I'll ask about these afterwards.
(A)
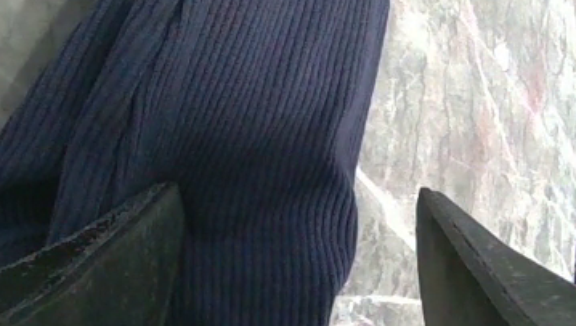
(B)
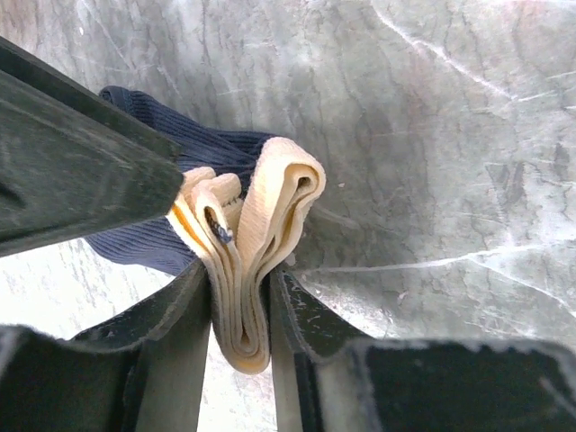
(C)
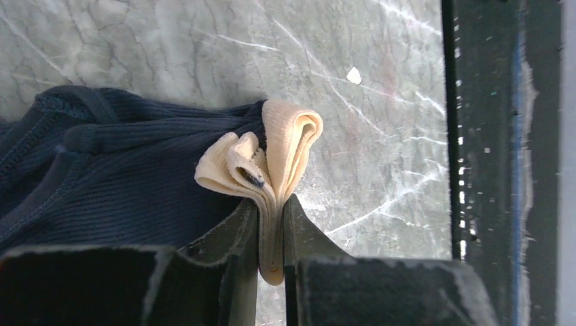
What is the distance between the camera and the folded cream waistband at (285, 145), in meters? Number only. 0.120
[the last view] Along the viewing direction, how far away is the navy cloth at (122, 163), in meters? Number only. 0.112
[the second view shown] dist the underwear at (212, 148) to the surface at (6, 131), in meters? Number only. 0.087
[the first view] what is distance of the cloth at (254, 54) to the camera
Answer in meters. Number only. 0.145
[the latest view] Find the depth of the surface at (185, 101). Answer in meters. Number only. 0.143
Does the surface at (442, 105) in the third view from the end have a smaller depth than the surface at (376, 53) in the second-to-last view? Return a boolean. false
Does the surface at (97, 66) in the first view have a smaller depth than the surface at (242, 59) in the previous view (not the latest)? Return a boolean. true
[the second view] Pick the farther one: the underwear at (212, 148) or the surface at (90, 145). underwear at (212, 148)
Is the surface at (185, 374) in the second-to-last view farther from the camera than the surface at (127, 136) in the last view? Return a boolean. false
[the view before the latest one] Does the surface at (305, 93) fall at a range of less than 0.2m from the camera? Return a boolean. true
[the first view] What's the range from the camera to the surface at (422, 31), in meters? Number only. 0.218
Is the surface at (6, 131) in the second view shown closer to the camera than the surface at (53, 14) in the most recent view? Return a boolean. true
